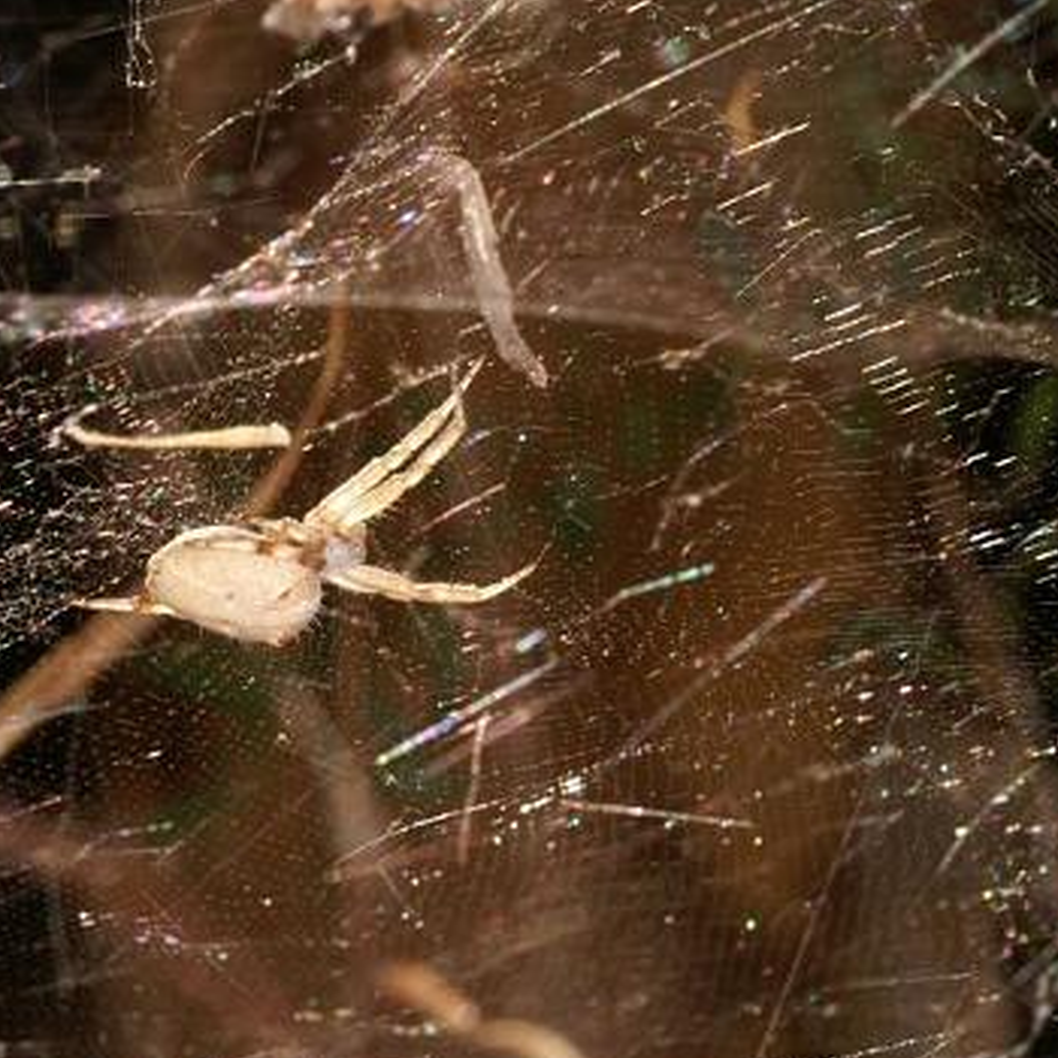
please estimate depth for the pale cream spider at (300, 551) 7.2 cm
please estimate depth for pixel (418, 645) 7.5 cm
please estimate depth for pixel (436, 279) 7.0 cm
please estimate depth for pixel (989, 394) 7.3 cm
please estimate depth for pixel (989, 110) 7.1 cm
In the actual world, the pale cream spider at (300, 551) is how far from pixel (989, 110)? 3.3 cm
